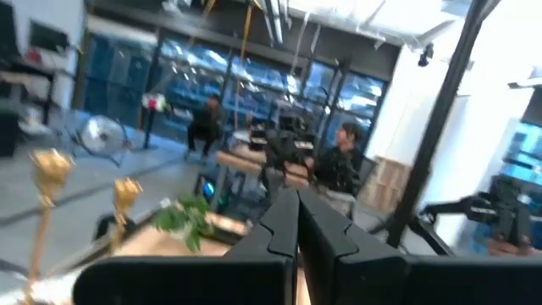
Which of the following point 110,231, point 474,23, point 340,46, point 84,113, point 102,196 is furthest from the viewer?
point 84,113

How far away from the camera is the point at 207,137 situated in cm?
404.7

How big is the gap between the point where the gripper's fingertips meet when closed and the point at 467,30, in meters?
0.771

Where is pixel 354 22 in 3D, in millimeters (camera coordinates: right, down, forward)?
(1001, -1635, 3346)

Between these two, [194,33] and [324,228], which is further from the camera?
[194,33]

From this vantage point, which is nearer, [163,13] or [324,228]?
[324,228]

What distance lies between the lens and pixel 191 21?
3.833 metres

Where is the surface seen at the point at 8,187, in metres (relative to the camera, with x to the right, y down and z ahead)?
(-2.279, 0.276, 2.334)

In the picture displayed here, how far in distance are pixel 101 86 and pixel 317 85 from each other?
3220 mm

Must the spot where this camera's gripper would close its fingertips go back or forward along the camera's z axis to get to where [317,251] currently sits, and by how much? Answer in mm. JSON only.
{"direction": "back", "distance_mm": 35}

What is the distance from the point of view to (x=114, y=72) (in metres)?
4.046

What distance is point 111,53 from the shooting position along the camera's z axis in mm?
3997

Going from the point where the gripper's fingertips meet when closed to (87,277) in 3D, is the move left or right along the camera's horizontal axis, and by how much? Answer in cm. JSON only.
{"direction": "left", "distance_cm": 3.4}

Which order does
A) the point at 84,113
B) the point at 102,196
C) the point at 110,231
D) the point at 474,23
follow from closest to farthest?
the point at 474,23 → the point at 110,231 → the point at 102,196 → the point at 84,113

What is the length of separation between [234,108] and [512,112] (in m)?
3.297

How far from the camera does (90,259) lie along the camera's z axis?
2.001 feet

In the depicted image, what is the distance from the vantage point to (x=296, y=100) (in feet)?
12.427

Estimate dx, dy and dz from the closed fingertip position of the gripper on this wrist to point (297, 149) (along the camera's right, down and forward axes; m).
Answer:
(0.053, -0.034, 0.591)

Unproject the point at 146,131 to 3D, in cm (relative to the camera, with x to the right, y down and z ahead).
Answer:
(-191.9, -36.2, 415.8)

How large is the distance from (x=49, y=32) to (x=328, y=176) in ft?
12.437

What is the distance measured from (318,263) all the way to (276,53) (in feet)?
12.916

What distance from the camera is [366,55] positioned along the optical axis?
356.9cm

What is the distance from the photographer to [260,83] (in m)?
3.840

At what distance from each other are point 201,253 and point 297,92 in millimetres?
3213

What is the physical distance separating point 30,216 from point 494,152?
4.376m

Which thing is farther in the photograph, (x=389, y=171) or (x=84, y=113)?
(x=84, y=113)

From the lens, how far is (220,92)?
155.35 inches
